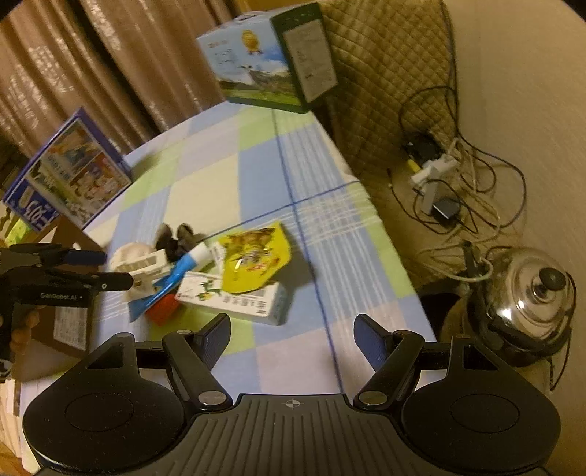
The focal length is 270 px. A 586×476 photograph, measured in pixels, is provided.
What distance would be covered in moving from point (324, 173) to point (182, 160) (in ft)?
1.066

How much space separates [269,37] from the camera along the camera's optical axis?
35.2 cm

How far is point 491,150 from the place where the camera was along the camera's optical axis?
567mm

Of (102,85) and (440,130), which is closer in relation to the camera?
(440,130)

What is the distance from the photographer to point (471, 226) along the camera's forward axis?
1.903 feet

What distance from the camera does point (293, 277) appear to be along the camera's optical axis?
301mm

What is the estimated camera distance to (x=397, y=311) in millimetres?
244

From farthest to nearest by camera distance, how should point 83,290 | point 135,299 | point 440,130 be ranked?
point 440,130
point 135,299
point 83,290

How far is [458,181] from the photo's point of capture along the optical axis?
677 mm

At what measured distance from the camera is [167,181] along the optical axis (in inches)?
19.71

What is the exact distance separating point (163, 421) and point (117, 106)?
5.820 ft

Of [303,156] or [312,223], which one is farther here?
[303,156]

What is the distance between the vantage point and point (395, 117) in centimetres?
66.8

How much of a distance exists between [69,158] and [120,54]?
44.67 inches

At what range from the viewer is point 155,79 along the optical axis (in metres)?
1.199

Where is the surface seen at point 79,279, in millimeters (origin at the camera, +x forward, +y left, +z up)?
(187, 187, -24)

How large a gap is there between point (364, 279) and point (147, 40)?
5.290ft

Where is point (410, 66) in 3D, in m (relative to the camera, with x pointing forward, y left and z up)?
(0.552, -0.311, 0.487)

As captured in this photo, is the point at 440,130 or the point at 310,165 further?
the point at 440,130

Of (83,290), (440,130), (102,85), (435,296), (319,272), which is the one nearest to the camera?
(83,290)

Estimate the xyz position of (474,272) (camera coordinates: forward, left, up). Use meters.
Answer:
(0.425, -0.335, -0.039)

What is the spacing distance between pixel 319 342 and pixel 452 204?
549 mm

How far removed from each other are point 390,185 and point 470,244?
1.226 feet
